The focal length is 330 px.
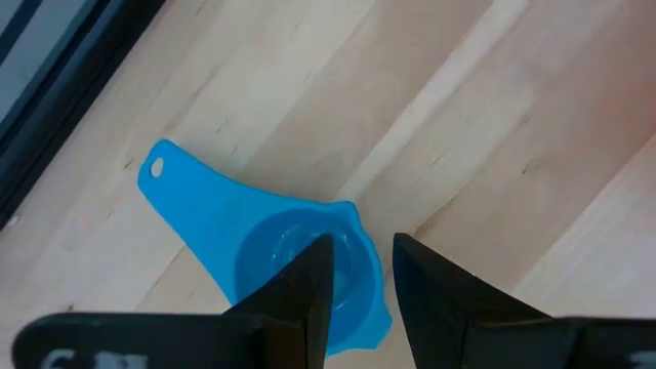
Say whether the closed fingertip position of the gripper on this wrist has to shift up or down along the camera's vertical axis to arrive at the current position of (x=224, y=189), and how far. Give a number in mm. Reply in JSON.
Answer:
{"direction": "up", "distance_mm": 19}

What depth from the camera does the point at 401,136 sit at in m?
0.164

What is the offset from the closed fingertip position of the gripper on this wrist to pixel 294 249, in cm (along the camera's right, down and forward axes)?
(-2.8, 1.1, 5.3)

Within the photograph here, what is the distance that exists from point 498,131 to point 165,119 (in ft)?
0.570

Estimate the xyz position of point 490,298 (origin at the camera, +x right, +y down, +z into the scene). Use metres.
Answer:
(0.031, 0.022, 0.064)

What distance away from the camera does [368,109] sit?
0.167 m

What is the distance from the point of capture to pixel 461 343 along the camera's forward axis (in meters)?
0.060

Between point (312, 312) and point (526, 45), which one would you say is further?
point (526, 45)

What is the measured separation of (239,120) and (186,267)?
8.4cm

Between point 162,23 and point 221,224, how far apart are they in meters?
0.122

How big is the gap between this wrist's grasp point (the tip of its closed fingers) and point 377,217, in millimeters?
57

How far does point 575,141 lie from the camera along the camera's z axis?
15.3 cm

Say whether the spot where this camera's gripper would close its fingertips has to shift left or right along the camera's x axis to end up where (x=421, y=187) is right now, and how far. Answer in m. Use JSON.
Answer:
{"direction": "right", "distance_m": 0.034}

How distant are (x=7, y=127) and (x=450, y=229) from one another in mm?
255

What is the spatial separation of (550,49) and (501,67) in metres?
0.023

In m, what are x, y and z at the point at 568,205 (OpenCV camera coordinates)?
(0.110, 0.008, 0.153)

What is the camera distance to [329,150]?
0.169 metres

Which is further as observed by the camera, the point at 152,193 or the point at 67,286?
the point at 67,286

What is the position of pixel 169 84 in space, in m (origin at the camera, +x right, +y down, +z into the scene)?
(-0.089, -0.057, 0.182)

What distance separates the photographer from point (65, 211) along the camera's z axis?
0.624ft

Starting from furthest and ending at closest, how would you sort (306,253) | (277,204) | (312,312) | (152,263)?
1. (152,263)
2. (277,204)
3. (306,253)
4. (312,312)

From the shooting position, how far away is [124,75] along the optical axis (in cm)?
18.6

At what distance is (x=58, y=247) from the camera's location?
190 millimetres

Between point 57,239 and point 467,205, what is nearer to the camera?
point 467,205

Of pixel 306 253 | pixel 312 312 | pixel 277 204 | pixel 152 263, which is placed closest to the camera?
pixel 312 312

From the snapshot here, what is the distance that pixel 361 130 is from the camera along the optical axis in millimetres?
167

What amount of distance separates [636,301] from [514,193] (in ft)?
0.232
